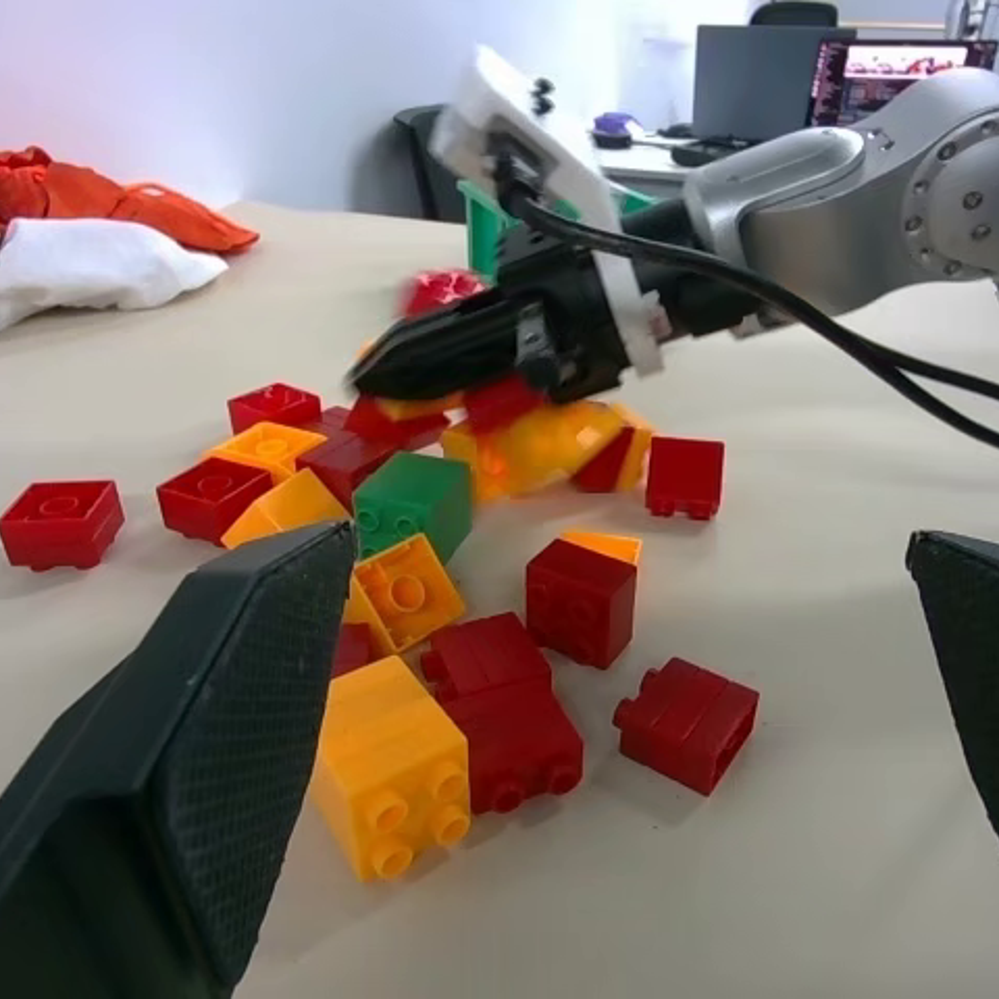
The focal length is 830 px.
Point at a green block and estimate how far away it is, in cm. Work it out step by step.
Pixel: (417, 494)
Endpoints: (354, 502), (470, 511)
Size in the image = sqrt((470 - 354)**2 + (511 - 502)**2) = 116 px
Physical size ~ 4.3 cm
Distance = focal length * physical size / size in the image = 830 * 4.3 / 116 = 30.8 cm
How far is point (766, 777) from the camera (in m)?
0.23
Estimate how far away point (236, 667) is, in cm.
6.8
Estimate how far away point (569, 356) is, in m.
0.28
